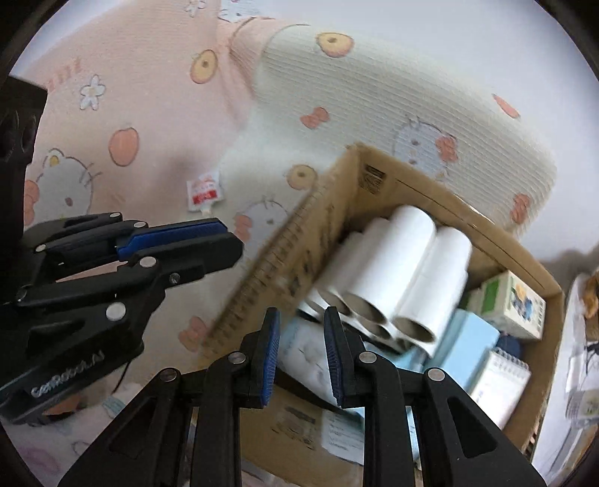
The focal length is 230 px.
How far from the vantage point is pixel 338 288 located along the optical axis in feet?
0.622

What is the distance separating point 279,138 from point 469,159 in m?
0.346

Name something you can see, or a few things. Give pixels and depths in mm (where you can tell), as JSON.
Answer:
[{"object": "cardboard box", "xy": [339, 210]}, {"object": "little red-and-white pouch", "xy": [204, 191], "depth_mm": 380}]

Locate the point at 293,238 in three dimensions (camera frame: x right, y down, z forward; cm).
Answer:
(-0.5, -1.0, 14.9)

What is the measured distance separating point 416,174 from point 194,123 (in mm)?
399

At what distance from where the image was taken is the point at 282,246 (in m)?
0.144

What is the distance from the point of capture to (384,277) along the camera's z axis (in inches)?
6.21

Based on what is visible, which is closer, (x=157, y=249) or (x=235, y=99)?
(x=157, y=249)

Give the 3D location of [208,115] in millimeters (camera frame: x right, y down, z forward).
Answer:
(-181, -269, 366)

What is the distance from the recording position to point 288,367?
0.736 feet

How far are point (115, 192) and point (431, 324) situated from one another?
47.1cm

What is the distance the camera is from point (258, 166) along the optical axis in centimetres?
41.4

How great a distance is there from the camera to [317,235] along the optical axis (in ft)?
0.612

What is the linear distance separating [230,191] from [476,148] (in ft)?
1.357

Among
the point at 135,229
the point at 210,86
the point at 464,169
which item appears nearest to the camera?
the point at 135,229

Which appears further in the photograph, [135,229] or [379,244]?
[379,244]

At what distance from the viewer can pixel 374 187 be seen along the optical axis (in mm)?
203

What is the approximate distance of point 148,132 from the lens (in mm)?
299
